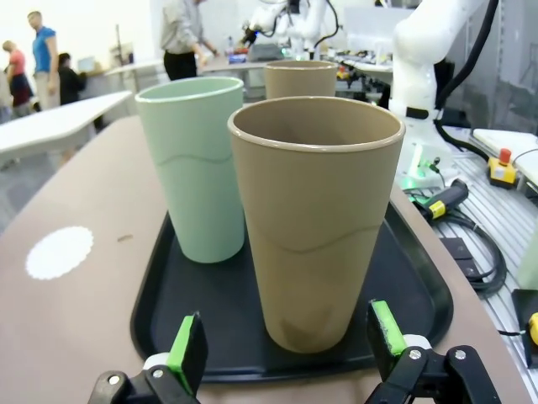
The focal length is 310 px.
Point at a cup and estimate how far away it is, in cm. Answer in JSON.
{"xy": [316, 157], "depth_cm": 11.1}
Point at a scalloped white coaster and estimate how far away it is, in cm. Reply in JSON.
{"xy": [64, 248], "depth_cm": 31.2}
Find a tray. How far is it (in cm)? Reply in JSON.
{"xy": [180, 286], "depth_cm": 26.4}
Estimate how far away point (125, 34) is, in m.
3.378
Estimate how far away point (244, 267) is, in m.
0.282
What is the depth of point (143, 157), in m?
0.525
